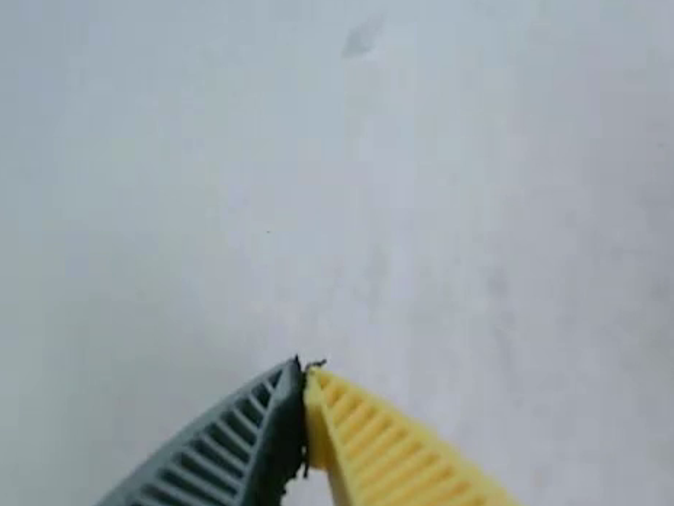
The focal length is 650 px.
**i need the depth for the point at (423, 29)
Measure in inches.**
11.8in from the camera.

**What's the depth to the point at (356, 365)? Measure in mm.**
216mm from the camera.

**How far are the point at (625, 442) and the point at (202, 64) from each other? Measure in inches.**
9.5in

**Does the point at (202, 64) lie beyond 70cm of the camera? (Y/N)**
N

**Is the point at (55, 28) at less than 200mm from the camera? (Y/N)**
N

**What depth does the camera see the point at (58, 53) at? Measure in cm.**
Roughly 34.0cm from the viewpoint.

